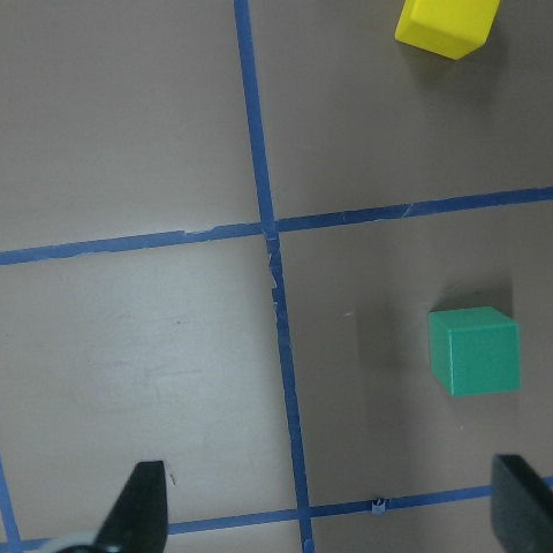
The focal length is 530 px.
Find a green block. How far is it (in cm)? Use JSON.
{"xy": [472, 342], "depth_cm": 36.6}
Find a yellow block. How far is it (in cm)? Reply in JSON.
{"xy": [447, 28], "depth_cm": 32.8}
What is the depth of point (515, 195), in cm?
39.9
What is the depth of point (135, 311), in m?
0.41
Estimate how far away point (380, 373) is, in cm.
42.3
